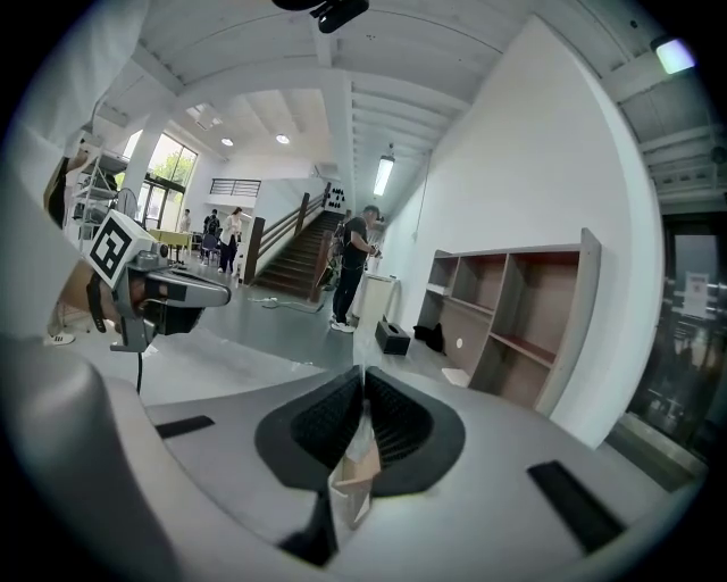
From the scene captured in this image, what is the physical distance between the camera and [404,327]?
5.866 ft

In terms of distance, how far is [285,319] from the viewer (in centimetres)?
195.2

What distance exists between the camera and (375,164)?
8.739ft

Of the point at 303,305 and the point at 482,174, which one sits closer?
the point at 482,174

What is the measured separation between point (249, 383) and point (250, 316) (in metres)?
0.85

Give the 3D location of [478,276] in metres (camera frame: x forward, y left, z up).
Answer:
(0.773, -0.558, 0.040)

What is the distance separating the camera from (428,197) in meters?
1.83

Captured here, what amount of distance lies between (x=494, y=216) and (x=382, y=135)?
7.041 feet

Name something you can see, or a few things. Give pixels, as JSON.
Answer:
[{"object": "tan scrap", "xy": [358, 473]}]

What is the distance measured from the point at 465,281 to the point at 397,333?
430 mm

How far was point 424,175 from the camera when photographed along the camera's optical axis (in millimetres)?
2164

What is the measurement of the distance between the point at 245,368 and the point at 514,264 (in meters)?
1.85

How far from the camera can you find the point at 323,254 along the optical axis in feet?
9.71

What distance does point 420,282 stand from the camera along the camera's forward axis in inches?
64.17

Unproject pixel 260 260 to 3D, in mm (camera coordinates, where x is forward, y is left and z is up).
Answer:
(3334, 2313, 518)

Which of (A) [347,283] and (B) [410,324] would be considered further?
(A) [347,283]

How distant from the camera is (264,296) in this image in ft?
8.43

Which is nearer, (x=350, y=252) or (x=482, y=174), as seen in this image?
(x=482, y=174)
